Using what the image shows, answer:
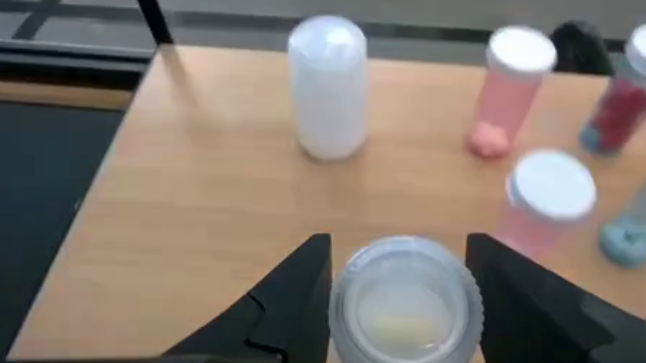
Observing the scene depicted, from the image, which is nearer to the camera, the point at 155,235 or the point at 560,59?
the point at 155,235

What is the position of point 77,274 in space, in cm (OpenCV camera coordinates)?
(-10.2, 3.9, 20.5)

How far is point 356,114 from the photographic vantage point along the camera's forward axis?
211mm

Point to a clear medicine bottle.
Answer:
[398, 313]

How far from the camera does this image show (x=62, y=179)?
0.957ft

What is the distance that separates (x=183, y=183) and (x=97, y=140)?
4.45 inches

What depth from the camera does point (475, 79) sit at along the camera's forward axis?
0.840ft

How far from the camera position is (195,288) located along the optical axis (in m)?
0.20

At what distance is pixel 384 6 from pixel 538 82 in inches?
64.56

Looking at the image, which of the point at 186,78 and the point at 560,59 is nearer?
the point at 186,78

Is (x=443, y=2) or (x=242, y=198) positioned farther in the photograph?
(x=443, y=2)

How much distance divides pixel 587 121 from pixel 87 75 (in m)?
0.31

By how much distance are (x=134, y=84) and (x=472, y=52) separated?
4.678 feet

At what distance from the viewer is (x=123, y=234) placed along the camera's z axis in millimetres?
215

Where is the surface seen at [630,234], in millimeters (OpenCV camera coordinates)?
(124, 21, 177)

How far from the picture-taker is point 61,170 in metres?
0.29

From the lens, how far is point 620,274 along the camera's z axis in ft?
0.62

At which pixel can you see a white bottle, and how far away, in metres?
(329, 85), 0.191 metres

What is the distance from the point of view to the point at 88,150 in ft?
0.99
